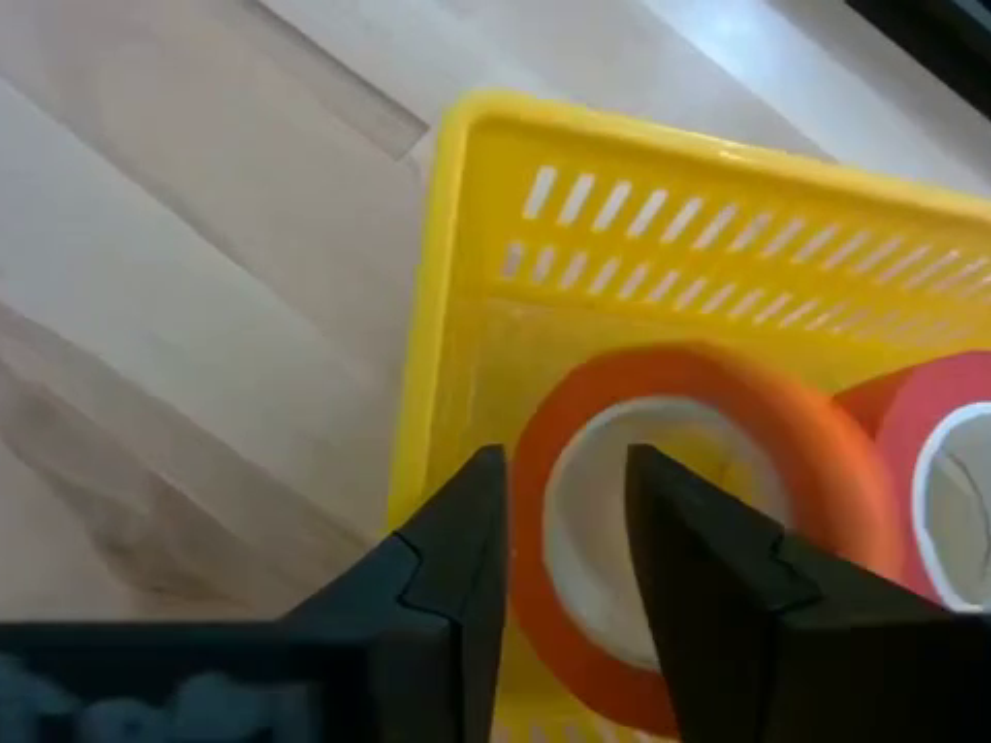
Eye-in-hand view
To center the orange tape roll at pixel [814, 465] on the gripper's axis, what sideways and vertical motion is required? No need to be exact.
right by 0.04 m and up by 0.01 m
Does the red roll at pixel [985, 486] lie left or right of the jaws?
right
In a straight line, how far is the yellow basket at pixel [477, 269] from the fingertips? No need to be exact.
0.06 m
Tool tip moves 0.0084 m along its heading. Still short of the red roll at pixel [985, 486] afterwards? (Y/N)
Y
